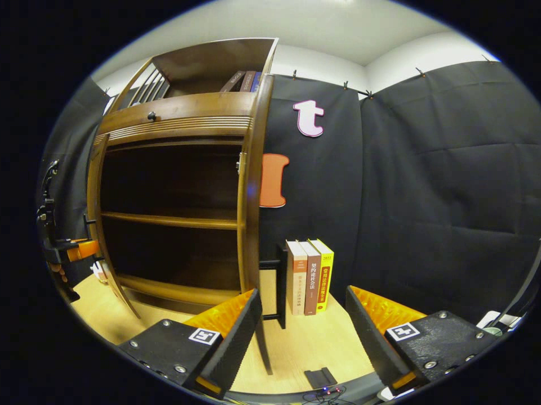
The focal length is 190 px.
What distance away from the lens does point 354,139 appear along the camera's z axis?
105.3cm

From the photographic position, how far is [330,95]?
3.417 feet

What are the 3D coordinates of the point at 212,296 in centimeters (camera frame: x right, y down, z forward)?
(-21.7, 36.1, 52.7)

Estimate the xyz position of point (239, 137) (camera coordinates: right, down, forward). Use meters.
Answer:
(-0.080, -0.180, 0.415)

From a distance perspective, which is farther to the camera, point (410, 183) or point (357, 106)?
point (357, 106)

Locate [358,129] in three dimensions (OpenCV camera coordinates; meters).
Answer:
(0.589, -0.591, 1.049)

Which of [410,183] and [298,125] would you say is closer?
[410,183]

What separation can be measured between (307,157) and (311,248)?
0.681m

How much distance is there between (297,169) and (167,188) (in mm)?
725

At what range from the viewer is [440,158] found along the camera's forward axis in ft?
1.737

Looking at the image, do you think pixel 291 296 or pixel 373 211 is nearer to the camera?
pixel 291 296

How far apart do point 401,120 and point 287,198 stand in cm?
90.8

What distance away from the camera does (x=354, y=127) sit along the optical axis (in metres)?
1.051

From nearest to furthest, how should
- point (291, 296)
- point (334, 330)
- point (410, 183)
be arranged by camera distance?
point (334, 330) → point (291, 296) → point (410, 183)

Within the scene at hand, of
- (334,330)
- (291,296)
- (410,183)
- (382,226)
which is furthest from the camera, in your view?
(382,226)

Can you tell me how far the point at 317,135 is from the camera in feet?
3.389

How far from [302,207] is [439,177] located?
78.5 cm

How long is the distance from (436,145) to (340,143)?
0.615m

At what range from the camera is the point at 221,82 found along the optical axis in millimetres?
761

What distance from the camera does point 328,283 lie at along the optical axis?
537mm

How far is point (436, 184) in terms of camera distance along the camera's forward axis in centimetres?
56.3

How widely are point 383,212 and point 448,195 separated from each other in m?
0.440

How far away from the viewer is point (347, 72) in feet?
4.778
